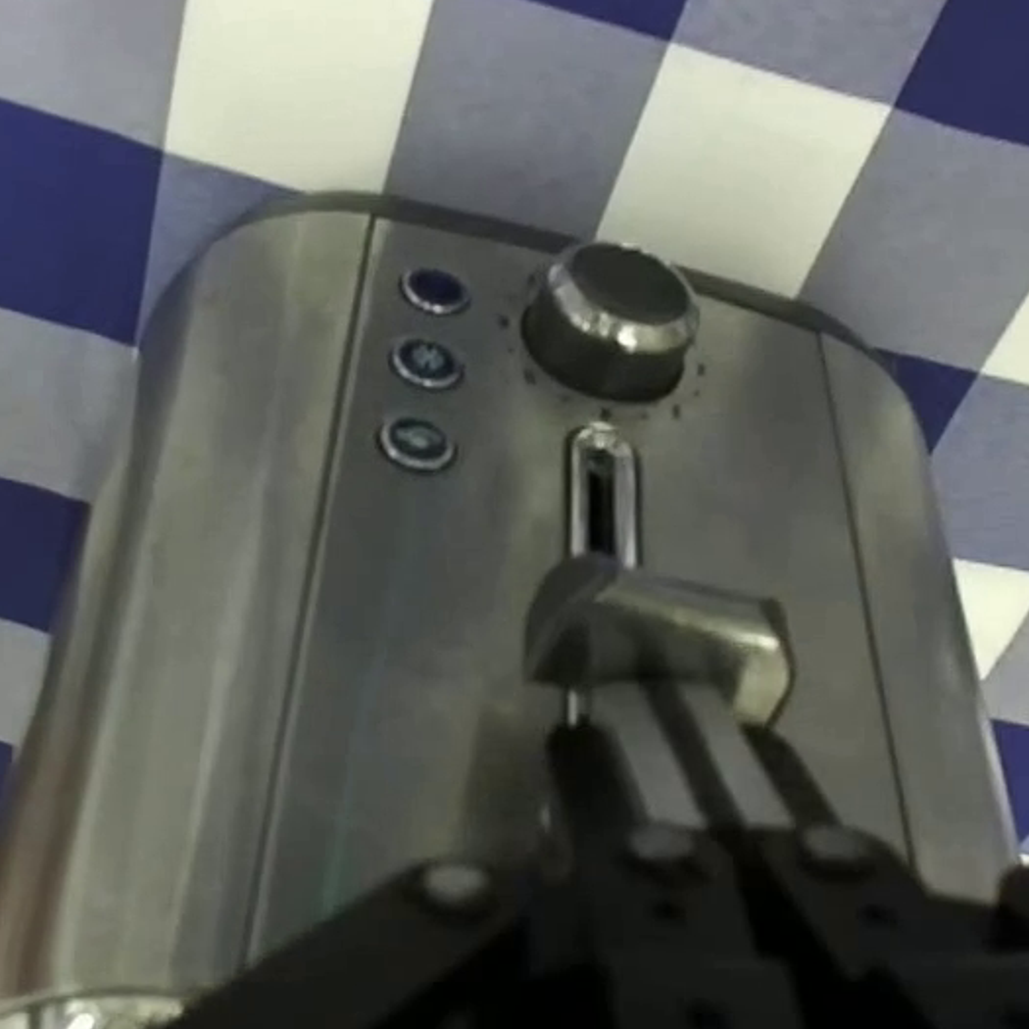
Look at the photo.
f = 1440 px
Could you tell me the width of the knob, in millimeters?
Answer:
around 27 millimetres
